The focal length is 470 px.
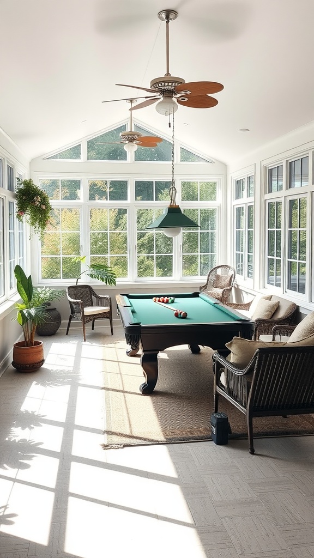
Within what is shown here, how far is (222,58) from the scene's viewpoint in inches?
189

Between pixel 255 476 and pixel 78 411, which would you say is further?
pixel 78 411

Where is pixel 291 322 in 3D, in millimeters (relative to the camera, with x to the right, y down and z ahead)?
(1666, 537, 5840)

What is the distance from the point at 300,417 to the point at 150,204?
17.8 ft

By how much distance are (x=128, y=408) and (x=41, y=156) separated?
5.45 m

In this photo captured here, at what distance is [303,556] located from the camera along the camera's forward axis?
2.38m

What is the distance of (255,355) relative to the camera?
3396 mm

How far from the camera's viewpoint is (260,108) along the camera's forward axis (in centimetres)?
571

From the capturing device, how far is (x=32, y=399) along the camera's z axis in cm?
478

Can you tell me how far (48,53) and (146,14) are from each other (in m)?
1.01

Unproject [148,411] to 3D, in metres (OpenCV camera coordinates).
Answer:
(-0.08, 1.24, 4.42)

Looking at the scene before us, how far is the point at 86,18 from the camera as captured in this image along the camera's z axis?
159 inches

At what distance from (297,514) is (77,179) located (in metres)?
6.97

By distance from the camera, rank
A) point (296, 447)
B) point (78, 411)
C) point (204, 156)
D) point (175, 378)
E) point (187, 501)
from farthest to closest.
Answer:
1. point (204, 156)
2. point (175, 378)
3. point (78, 411)
4. point (296, 447)
5. point (187, 501)

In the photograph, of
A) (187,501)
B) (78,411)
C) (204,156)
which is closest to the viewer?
(187,501)

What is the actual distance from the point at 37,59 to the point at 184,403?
3608mm

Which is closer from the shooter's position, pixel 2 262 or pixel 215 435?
pixel 215 435

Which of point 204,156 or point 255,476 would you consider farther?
point 204,156

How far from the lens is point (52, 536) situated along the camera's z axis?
8.41 feet

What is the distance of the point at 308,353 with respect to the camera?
3.50 m

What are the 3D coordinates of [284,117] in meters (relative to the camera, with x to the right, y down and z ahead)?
(1.55, -1.95, 5.70)

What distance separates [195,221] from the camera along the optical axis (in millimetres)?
8945

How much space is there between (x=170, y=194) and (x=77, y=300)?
105 inches
